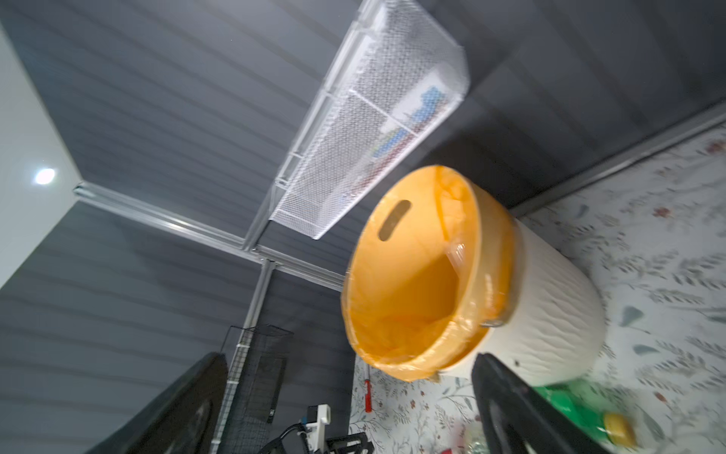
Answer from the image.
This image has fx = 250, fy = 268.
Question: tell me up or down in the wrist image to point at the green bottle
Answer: down

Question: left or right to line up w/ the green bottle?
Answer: right

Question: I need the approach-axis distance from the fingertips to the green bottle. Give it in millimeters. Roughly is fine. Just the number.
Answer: 104

